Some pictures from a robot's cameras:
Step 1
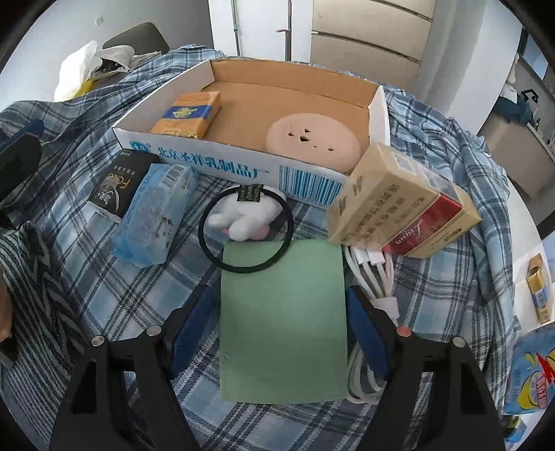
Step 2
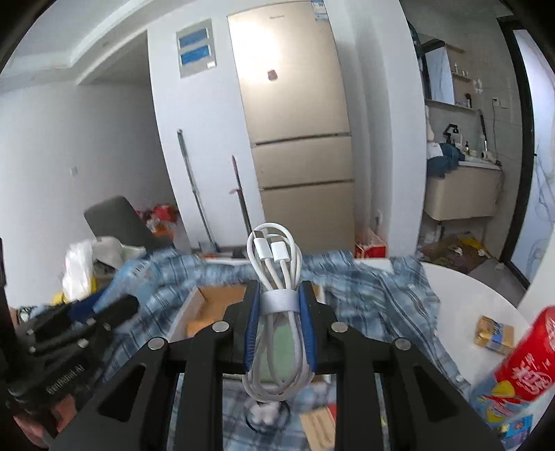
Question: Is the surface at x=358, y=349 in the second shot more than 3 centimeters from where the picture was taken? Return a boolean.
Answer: True

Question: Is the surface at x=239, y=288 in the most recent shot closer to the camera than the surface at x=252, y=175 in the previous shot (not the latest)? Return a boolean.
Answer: False

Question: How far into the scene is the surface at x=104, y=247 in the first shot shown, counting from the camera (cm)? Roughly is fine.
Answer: 13

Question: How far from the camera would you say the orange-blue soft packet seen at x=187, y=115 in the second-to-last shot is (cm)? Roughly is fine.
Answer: 18

